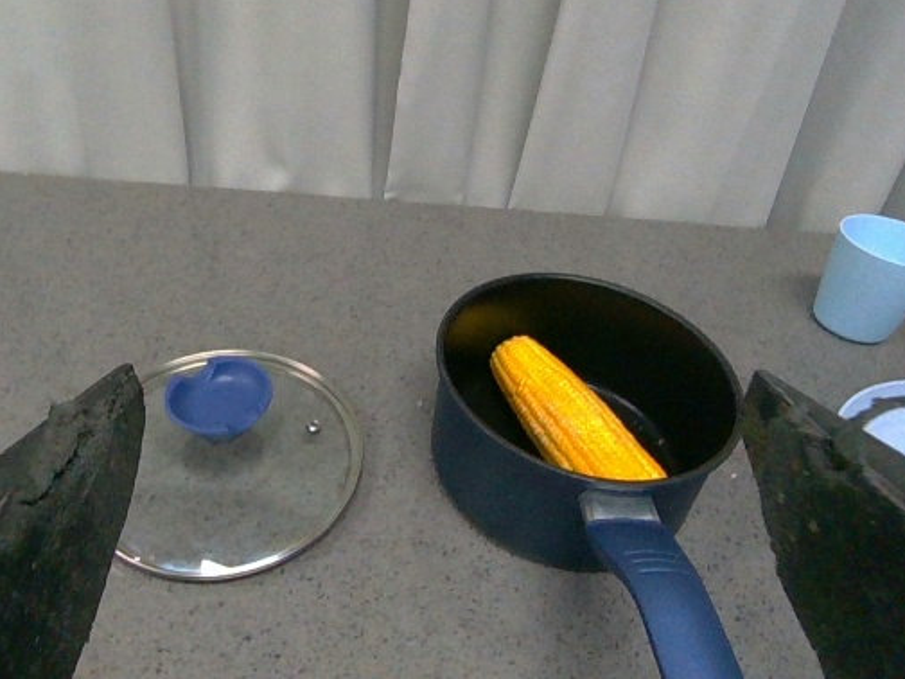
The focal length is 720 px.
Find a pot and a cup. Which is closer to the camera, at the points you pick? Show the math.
Pot: pixel (649, 363), depth ≈ 45.8 cm
Cup: pixel (884, 264), depth ≈ 53.6 cm
Depths: 45.8 < 53.6
Closer to the camera: pot
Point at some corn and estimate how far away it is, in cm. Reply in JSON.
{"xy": [573, 428], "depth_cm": 39.6}
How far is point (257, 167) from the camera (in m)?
0.718
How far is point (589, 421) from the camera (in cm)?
39.8
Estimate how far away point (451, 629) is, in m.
0.355
